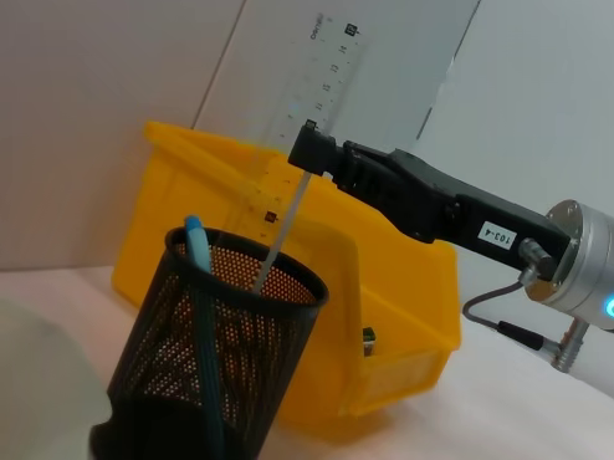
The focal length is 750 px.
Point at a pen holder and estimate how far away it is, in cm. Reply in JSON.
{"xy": [221, 348], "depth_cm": 33.6}
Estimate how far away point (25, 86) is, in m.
0.448
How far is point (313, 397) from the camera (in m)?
0.436
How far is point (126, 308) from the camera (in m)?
0.516
